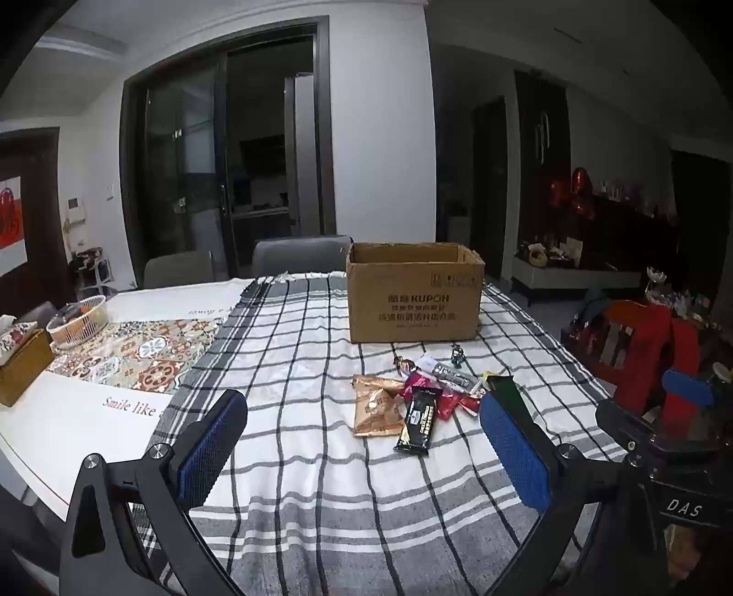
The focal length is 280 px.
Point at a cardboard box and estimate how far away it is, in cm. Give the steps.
Position in the image: (408, 292)
Opposite edges: (347, 292), (481, 292)
Apparent size = 481 - 347 = 134 px
True size ≈ 22.7 cm
Distance from the camera = focal length · true size / apparent size = 280 · 22.7 / 134 = 47.4 cm
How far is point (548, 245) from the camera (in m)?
2.303
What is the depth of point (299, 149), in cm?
153.5
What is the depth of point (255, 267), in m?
0.929
